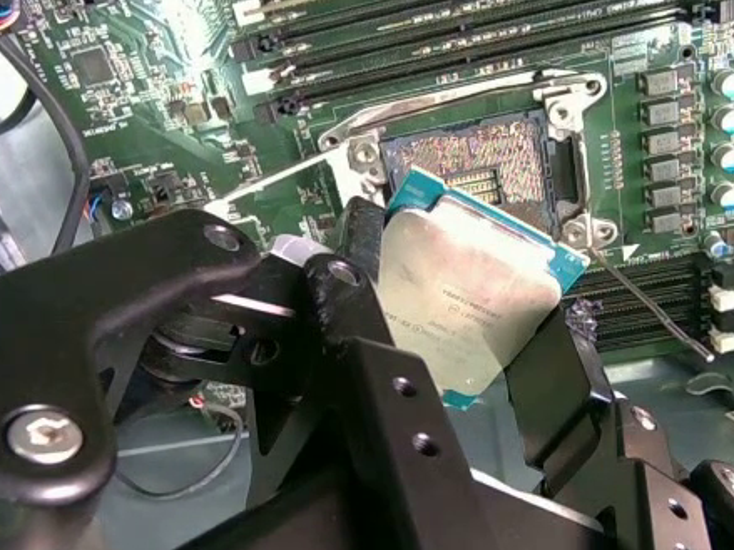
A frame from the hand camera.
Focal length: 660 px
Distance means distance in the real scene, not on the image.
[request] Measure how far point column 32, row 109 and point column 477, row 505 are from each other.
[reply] roughly 10.0in
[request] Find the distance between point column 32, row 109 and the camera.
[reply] 10.5in.
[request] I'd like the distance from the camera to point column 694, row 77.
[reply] Maybe 8.7in.
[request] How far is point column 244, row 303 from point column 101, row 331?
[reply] It's about 1.2in.
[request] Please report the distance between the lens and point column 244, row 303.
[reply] Estimated at 4.2in.
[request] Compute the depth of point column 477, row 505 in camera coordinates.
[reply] It's roughly 2.8in from the lens.
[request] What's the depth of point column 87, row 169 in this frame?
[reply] I'd estimate 9.7in.
